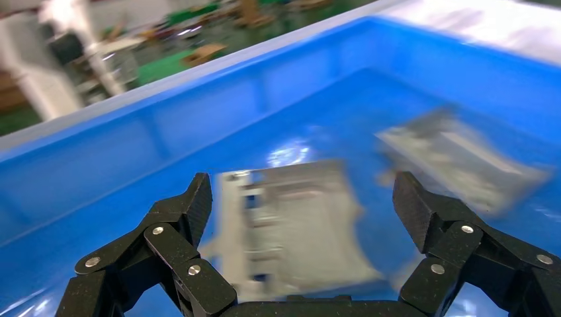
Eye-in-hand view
(1) Where along the depth axis is the spot at (480,96), counting from the camera? (Unit: mm)
Solution: approx. 375 millimetres
(2) Guess how far the spot at (136,184) is from the lens. (Unit: mm)
Solution: approx. 343 millimetres
(3) Give me the direct distance from the spot at (191,154) to the spot at (136,184). (Unit: mm)
Solution: approx. 74 millimetres
(4) What depth would a depth sensor at the camera report for the spot at (59,242)? (Unit: mm)
Solution: approx. 291 millimetres
(5) Compute the depth of the spot at (102,228) in camera coordinates. (Unit: mm)
Solution: approx. 300 millimetres
(6) how far apart the spot at (480,96) and the spot at (102,228)
(Unit: mm)
Solution: approx. 482 millimetres
